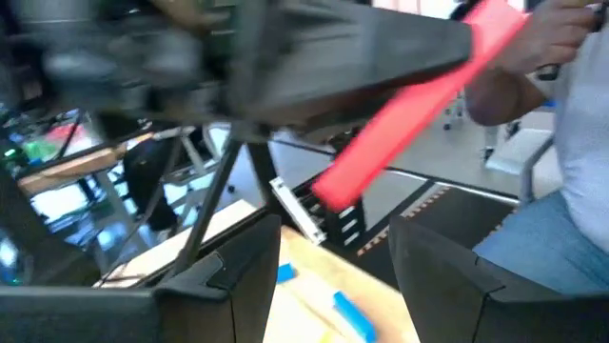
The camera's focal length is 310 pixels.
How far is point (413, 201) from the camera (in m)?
1.829
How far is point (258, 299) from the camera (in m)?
0.076
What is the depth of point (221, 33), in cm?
11.3
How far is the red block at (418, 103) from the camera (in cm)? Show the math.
Physical span ≈ 1.6 cm
Opposite edges: (402, 88), (433, 117)
Span in pixels = √((433 − 402)² + (117 − 88)²) = 42 px
Distance = focal length × physical span ÷ span in pixels = 310 × 1.6 ÷ 42 = 11.8 cm
